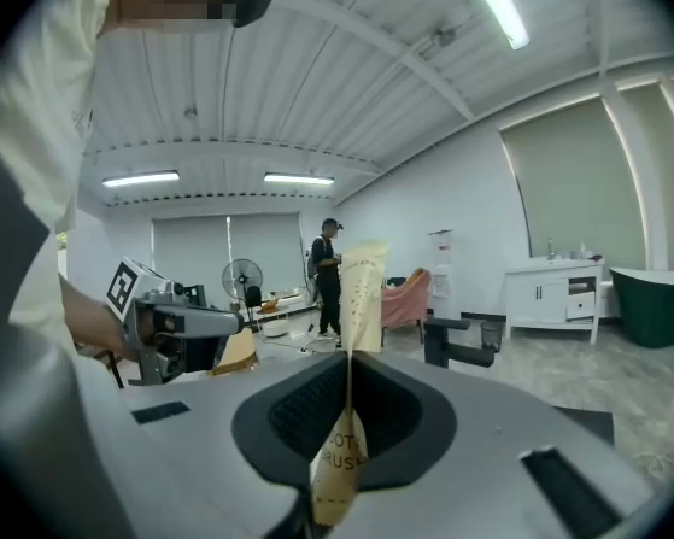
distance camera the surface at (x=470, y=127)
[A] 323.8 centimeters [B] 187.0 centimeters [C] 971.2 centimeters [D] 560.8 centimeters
B
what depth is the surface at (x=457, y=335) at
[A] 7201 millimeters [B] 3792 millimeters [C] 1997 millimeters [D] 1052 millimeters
C
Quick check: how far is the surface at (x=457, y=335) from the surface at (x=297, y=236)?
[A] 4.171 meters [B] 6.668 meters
A
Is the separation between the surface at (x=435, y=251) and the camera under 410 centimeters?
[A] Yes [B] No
A
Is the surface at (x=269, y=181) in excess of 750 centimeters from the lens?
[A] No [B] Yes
A
